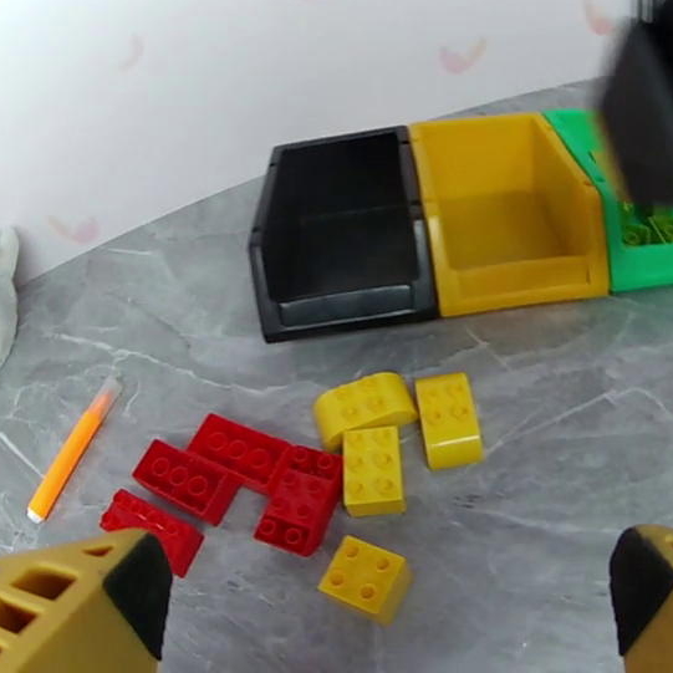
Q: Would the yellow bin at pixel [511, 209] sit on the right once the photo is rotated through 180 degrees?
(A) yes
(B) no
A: B
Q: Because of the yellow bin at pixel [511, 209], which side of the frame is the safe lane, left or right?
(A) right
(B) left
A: B
